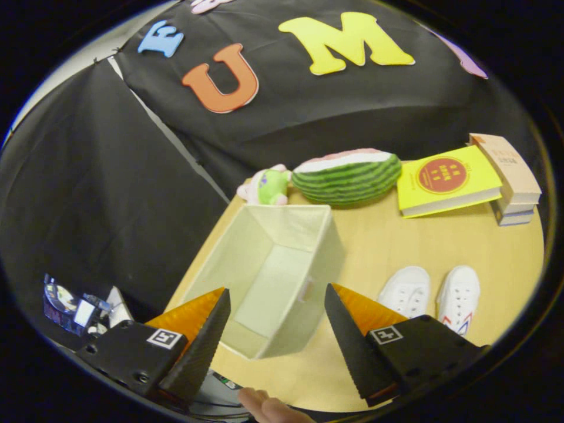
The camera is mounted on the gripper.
Quick check: how far is the watermelon-slice cushion at (346,176) from the storage box at (275,277) in millimetres? No need to be exact.

Looks like 311 millimetres.

camera to the wooden table at (422,247) distance pls
Measure in millimetres. No need to be exact.

I'd estimate 313 millimetres.

How far from the wooden table at (422,247) is the spot at pixel (296,131) in millimetres? No need to be exact.

roughly 603 millimetres

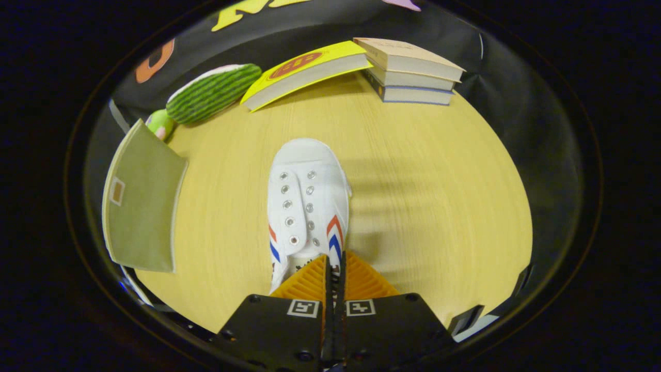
Quick check: how far is the white shoe at (307,201) from the wooden table at (439,197) in millimetres? No need to be exact.

Looks like 156 millimetres.

camera to the yellow book at (305,72) distance pls
Measure in millimetres. No need to be exact.

I'd estimate 221 millimetres.

How far from the spot at pixel (412,235) is the yellow book at (305,72) in millimetres? No need to be exact.

roughly 332 millimetres

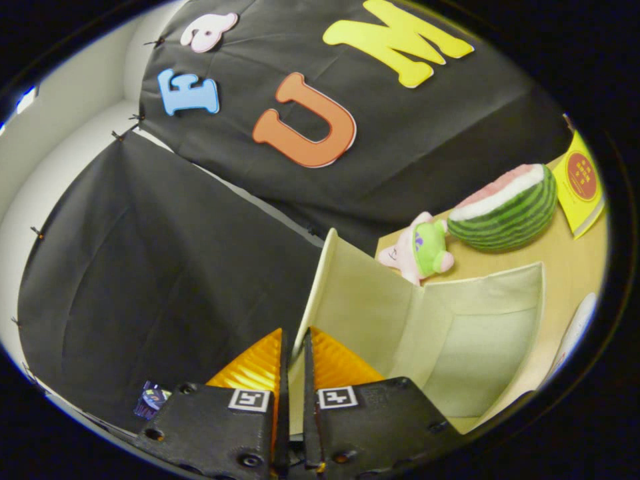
Quick check: how far is the spot at pixel (294,271) from the spot at pixel (224,96) in millimetres? No need to be exact.

Looks like 894 millimetres.

camera to the spot at pixel (137,236) distance pls
Measure in millimetres. No need to be exact.

I'd estimate 669 millimetres.

How far from the spot at pixel (291,83) is the spot at pixel (208,221) in millimetres? No need to be exact.

roughly 706 millimetres

